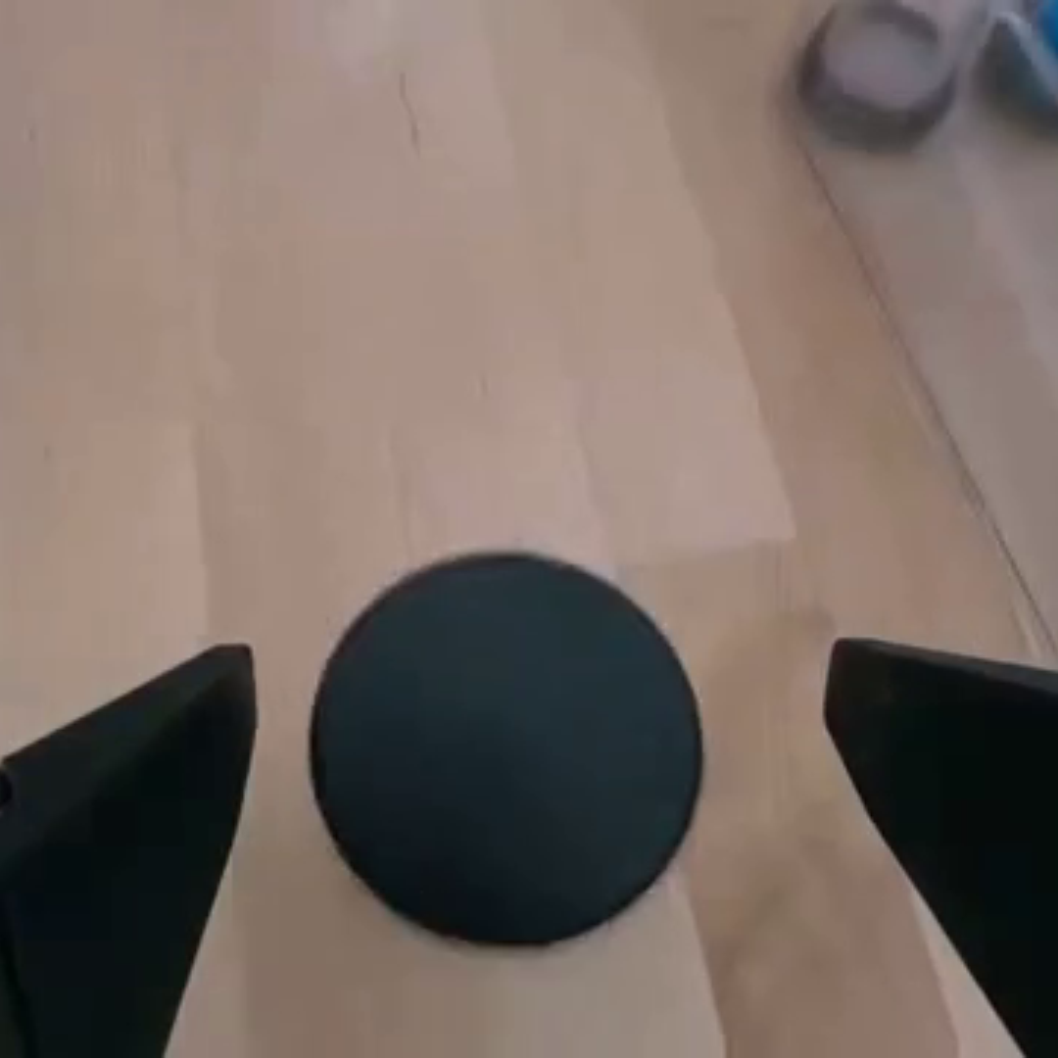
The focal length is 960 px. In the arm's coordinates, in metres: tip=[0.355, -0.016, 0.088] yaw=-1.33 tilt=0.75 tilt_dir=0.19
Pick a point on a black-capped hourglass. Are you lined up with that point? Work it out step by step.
Black-capped hourglass: pixel (506, 747)
Going straight down, the gripper lands at: (553, 694)
Error right in the image ~ -0.006 m
Error up in the image ~ -0.006 m
Image right, in the arm's axes = (cos(yaw), sin(yaw)) = (cos(-1.33), sin(-1.33)) = (0.238, -0.971)
Image up, in the arm's axes = (-sin(yaw), cos(yaw)) = (0.971, 0.238)
Move = error right * image right + error up * image up = -0.006 * (0.238, -0.971) + (-0.006) * (0.971, 0.238) = (-0.007, 0.004) m
Goal = tip + move = (0.355, -0.016) + (-0.007, 0.004) = (0.348, -0.012) m
Length of the move = sqrt((-0.007)**2 + 0.004**2) = 0.008 m
Lined up (within 0.02 m)? 0.008 < 0.02, so yes
